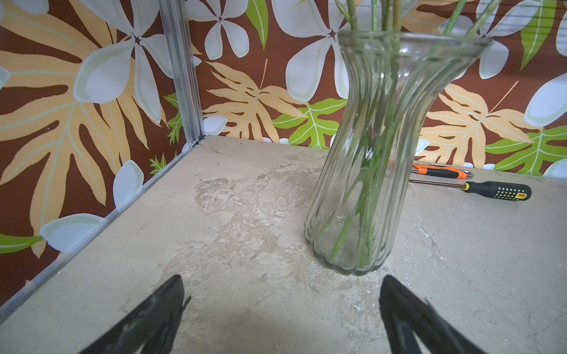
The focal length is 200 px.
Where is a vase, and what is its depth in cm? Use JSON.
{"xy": [402, 68], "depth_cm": 12.7}
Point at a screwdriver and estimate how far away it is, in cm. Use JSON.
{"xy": [495, 189], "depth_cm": 34.7}
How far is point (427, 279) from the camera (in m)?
0.227
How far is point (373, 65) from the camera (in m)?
0.135
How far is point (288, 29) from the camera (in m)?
0.401
